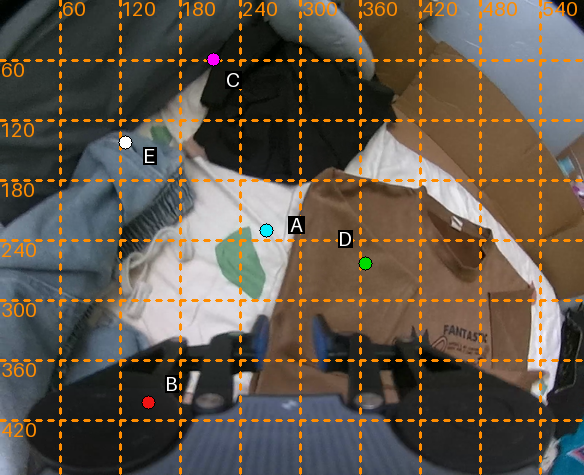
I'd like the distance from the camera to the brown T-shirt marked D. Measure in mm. 320
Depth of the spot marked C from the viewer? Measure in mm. 292
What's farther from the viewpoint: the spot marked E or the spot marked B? spot marked E
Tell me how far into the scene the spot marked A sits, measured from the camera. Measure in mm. 299
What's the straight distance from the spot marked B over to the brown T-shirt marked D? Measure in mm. 298
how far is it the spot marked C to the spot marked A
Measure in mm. 246
